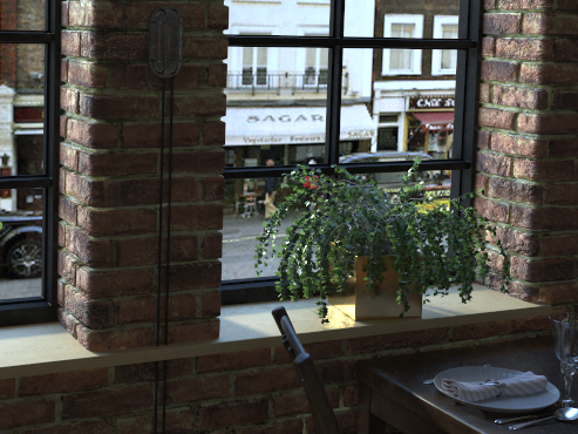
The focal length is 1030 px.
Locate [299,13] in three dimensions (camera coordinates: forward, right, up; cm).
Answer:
(268, 3, 53)

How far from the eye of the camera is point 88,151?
2.22m

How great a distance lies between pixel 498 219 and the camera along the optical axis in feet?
9.55

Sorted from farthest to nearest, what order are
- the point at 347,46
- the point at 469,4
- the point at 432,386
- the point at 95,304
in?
1. the point at 469,4
2. the point at 347,46
3. the point at 432,386
4. the point at 95,304

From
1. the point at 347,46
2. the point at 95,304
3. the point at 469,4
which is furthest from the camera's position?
the point at 469,4

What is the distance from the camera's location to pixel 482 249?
8.91 ft

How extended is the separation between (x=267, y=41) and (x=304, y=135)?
284 millimetres

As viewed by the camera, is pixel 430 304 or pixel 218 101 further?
pixel 430 304

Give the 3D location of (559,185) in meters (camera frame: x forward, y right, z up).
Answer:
(2.81, 0.71, 0.09)

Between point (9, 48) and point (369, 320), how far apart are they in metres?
1.09

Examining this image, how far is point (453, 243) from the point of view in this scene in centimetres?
261

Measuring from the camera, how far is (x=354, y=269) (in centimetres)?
258

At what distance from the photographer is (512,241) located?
287 cm

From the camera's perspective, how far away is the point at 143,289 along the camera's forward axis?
229cm

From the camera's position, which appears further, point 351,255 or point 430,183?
point 430,183

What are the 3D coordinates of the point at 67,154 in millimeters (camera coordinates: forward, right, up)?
(2332, -507, 142)

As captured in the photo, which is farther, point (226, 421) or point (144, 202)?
point (226, 421)

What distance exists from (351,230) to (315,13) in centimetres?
58

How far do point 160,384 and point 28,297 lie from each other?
1.29ft

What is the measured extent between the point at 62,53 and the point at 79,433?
85cm

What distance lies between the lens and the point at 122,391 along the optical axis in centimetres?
231

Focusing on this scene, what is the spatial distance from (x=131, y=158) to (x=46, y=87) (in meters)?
0.34

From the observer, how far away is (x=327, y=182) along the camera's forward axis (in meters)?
2.81
